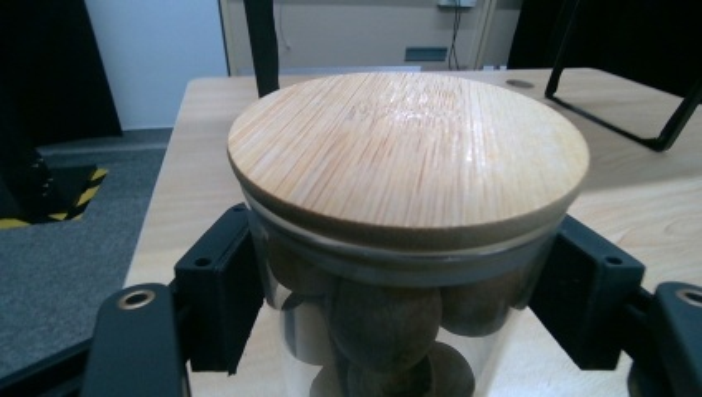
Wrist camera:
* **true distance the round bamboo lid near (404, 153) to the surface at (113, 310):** 58 mm
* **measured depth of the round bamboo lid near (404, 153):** 65 mm
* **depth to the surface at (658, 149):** 484 mm
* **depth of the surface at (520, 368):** 207 mm
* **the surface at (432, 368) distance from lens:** 68 mm
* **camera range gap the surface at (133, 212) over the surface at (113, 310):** 1187 mm
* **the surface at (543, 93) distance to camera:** 677 mm
